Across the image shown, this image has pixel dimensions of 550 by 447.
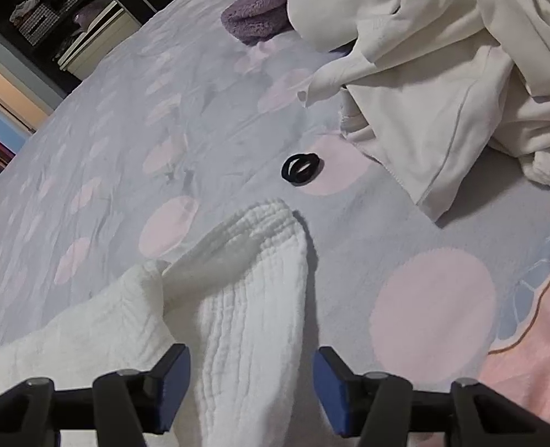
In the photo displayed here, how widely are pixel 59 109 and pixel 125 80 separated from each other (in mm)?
638

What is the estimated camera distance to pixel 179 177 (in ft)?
1.418

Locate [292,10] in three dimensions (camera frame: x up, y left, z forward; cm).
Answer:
(19.2, -1.7, 33.7)

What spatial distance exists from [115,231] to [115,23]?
87.97 inches

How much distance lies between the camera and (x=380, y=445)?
6.3 cm

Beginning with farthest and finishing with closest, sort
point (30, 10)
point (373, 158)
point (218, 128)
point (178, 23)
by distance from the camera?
point (30, 10)
point (178, 23)
point (218, 128)
point (373, 158)

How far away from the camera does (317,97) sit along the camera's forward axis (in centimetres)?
28.8

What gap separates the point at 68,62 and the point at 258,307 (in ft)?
8.617

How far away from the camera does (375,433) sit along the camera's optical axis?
6.7 centimetres

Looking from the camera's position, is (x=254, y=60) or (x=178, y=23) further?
(x=178, y=23)

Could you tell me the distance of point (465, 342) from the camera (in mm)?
177

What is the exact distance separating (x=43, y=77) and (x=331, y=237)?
2.593 meters

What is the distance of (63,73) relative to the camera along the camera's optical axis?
232.5 centimetres

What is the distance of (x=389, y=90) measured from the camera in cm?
24.3

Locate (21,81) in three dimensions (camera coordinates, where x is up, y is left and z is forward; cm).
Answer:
(92.2, 155.7, 212.3)

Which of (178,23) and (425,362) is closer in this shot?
(425,362)

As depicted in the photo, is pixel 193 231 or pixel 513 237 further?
pixel 193 231

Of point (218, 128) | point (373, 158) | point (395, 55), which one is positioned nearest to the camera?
point (395, 55)

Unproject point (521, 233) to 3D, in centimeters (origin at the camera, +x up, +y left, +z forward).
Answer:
(-0.3, -13.0, 19.0)

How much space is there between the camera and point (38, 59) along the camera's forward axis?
218.7cm

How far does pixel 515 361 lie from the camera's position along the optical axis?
14.0 cm

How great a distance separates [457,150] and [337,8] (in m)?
0.170

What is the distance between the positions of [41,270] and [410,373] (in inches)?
21.32
